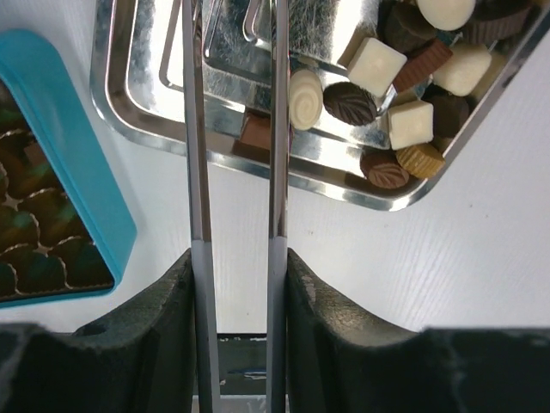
Please check if the chocolate at x=350, y=103's width goes beyond 1 centimetre. Format: JSON
Answer: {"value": true}
Determine the length of the chocolate at x=350, y=103. In centimeters, please. Format: JSON
Answer: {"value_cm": 3.9}
At what distance from the camera does the tray at x=137, y=47 appear? In centimeters, please. Format: JSON
Answer: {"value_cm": 23.5}
what's the real distance the tray at x=137, y=47 to the chocolate at x=350, y=103
In centimeters, please. Format: JSON
Answer: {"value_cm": 14.1}
